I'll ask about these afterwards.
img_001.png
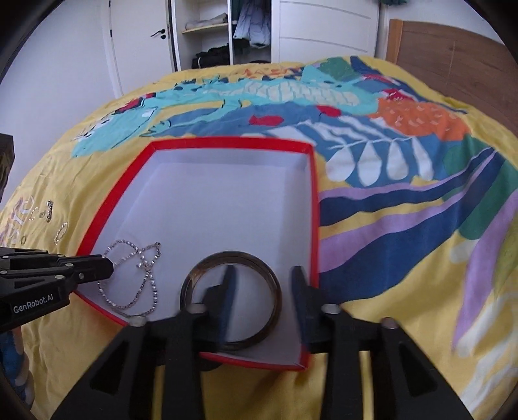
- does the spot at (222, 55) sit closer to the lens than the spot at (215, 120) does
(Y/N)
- N
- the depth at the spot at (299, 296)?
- 0.083 m
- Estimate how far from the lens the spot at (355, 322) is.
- 0.061 m
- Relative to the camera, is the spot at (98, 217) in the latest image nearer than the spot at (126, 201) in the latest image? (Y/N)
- Y
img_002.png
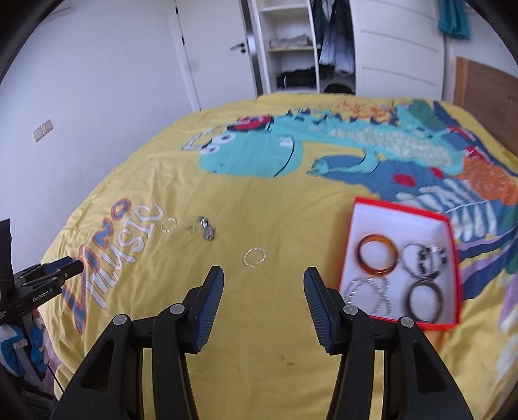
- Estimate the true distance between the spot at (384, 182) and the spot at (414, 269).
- 0.220 m
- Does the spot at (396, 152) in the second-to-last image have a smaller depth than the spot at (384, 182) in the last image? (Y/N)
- Y
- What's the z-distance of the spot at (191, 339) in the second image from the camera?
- 0.062 m
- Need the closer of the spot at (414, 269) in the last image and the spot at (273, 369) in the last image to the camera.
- The spot at (273, 369) in the last image
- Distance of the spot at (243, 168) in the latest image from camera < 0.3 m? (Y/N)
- N
